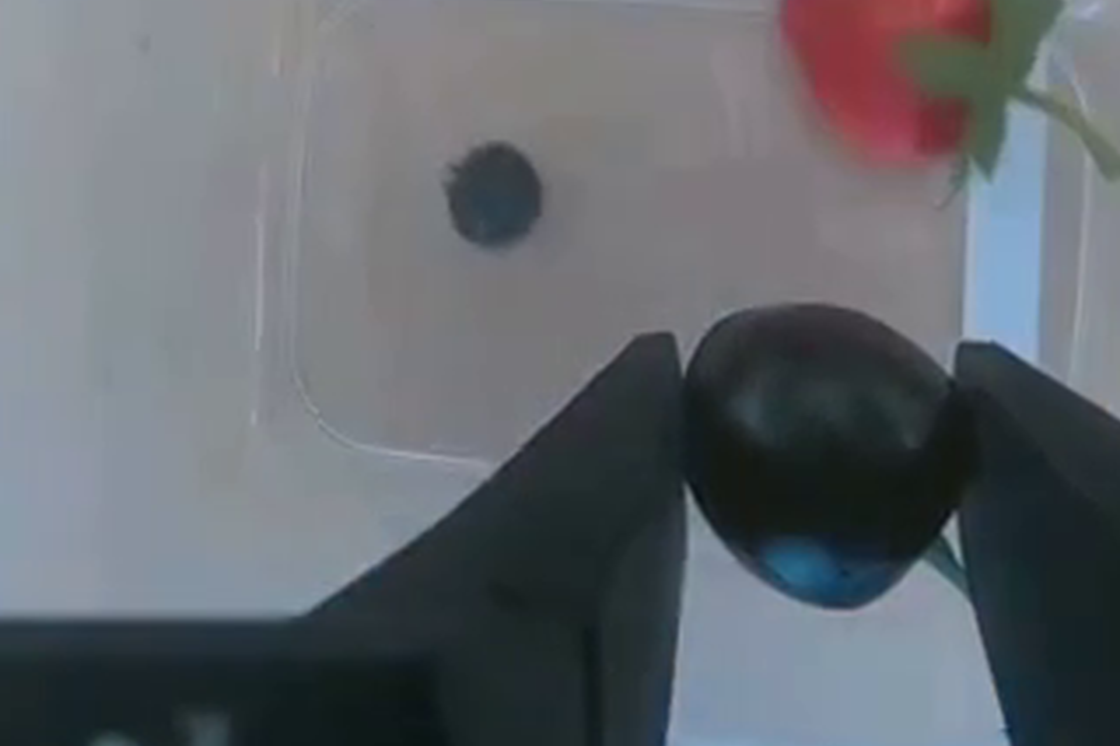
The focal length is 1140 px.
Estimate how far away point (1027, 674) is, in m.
0.082
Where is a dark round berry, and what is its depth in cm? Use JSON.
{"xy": [817, 450], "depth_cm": 8.9}
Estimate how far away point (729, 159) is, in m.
0.179
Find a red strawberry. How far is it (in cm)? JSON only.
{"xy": [883, 40], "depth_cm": 16.2}
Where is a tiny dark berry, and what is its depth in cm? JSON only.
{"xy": [495, 190], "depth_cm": 17.9}
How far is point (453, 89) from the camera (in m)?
0.181
